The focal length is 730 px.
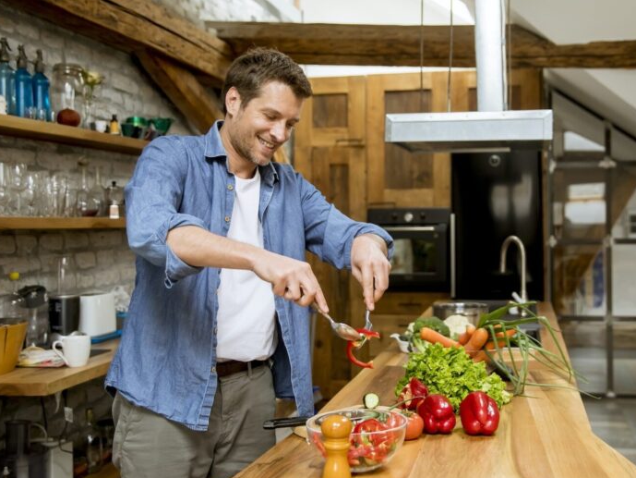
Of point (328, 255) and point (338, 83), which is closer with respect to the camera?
point (328, 255)

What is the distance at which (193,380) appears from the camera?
185cm

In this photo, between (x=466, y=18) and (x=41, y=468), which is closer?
(x=41, y=468)

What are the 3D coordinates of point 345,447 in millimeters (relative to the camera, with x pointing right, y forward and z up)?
(52, 1363, -385)

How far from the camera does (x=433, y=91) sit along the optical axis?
5.50m

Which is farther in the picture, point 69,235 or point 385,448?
point 69,235

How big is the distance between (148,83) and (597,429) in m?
3.79

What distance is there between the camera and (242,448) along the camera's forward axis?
79.3 inches

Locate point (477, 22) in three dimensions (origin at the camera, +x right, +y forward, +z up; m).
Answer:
(0.61, 2.75, 0.83)

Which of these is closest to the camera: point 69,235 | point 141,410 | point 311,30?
point 141,410

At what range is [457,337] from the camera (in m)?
2.84

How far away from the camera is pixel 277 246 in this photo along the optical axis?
2.07 m

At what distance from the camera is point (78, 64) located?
3.94 meters

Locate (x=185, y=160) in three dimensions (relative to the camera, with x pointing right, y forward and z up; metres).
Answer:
(-0.35, 1.93, 0.21)

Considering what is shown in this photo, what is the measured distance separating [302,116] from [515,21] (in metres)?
1.82

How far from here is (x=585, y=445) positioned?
1733 millimetres

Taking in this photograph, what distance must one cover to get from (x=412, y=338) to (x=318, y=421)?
4.53ft

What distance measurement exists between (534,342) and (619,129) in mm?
3765

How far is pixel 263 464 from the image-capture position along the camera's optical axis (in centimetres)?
164

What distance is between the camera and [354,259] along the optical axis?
2.02 metres

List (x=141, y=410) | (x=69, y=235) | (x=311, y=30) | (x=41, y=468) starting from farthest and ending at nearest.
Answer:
1. (x=311, y=30)
2. (x=69, y=235)
3. (x=41, y=468)
4. (x=141, y=410)

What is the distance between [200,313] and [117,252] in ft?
8.85

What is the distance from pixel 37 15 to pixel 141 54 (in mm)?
813
